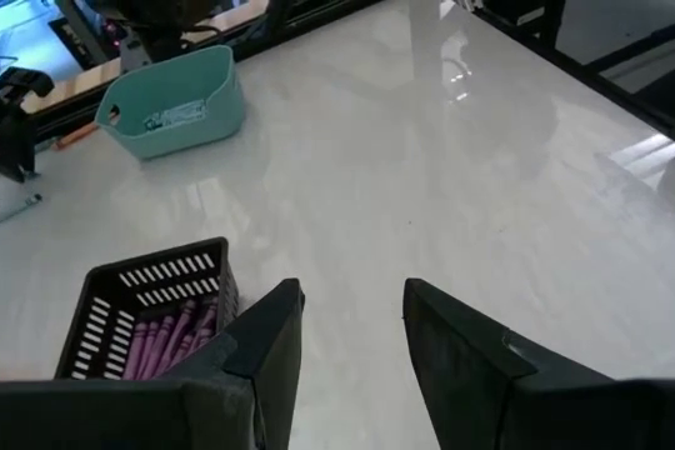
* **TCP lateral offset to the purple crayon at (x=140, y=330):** 14.6 cm left
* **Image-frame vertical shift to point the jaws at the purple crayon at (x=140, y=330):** down
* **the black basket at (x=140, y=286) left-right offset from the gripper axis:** 14.8 cm left
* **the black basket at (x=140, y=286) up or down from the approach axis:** down
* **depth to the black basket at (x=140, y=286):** 31.7 cm
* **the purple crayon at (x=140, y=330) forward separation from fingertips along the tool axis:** 16.9 cm
